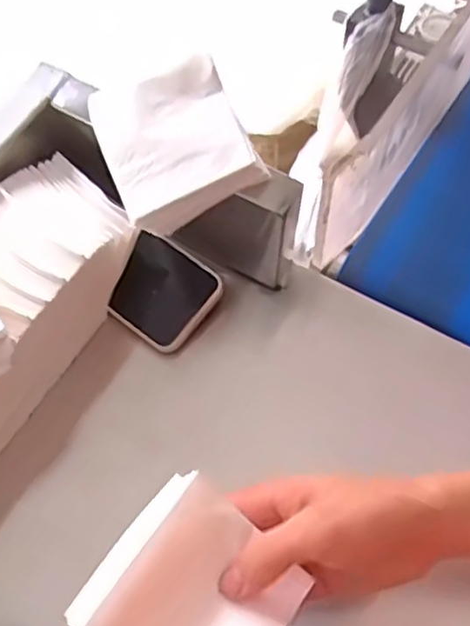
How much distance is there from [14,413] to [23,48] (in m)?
1.56

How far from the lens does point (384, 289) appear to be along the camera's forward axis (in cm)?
96.7

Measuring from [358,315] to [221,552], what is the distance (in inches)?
9.77

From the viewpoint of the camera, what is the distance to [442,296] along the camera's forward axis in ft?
3.17

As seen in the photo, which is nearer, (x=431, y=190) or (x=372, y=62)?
(x=372, y=62)

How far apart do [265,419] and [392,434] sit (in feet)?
0.31

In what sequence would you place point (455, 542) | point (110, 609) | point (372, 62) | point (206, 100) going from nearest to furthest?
point (110, 609) < point (455, 542) < point (206, 100) < point (372, 62)

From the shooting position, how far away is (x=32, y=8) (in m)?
1.72

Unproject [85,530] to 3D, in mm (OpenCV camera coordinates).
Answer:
(-105, 154, 462)

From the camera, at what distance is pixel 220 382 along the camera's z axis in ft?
1.68

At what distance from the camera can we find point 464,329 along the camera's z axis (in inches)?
38.61

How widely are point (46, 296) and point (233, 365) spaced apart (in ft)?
0.50

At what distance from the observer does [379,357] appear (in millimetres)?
521

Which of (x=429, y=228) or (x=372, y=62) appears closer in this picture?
(x=372, y=62)

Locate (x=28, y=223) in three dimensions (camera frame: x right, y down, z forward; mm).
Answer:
(-143, -61, 471)

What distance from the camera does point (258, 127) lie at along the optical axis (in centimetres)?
245.9

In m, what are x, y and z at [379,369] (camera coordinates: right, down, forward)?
(0.110, 0.044, 0.520)

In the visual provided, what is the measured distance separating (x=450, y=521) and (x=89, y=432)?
26.4 cm

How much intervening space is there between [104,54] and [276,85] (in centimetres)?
56.4

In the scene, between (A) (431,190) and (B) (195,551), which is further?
(A) (431,190)

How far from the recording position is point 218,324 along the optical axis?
1.741 feet

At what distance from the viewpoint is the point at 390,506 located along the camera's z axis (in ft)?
1.09

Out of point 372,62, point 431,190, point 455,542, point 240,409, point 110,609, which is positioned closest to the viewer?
point 110,609
